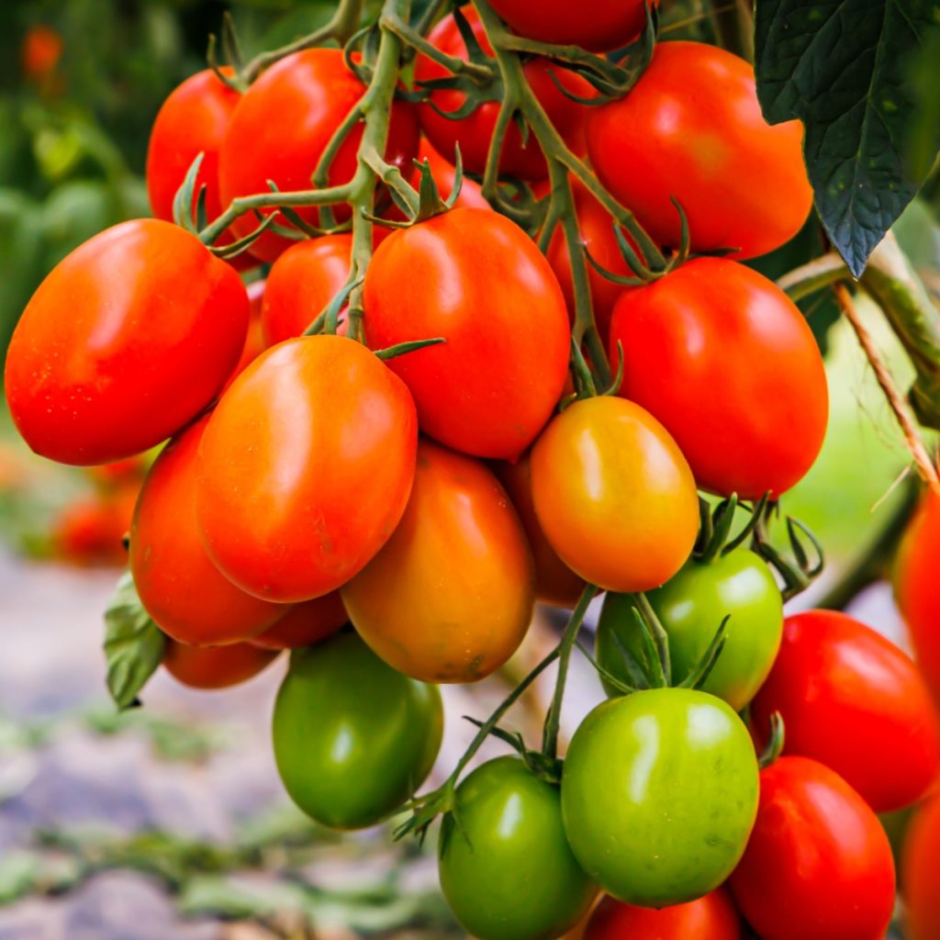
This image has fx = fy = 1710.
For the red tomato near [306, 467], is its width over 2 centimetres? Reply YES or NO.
YES
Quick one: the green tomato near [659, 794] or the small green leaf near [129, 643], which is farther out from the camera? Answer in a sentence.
Of the pair the small green leaf near [129, 643] and the green tomato near [659, 794], the one farther out is the small green leaf.
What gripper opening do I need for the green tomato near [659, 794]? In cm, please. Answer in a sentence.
The width of the green tomato near [659, 794] is 4.7 centimetres.
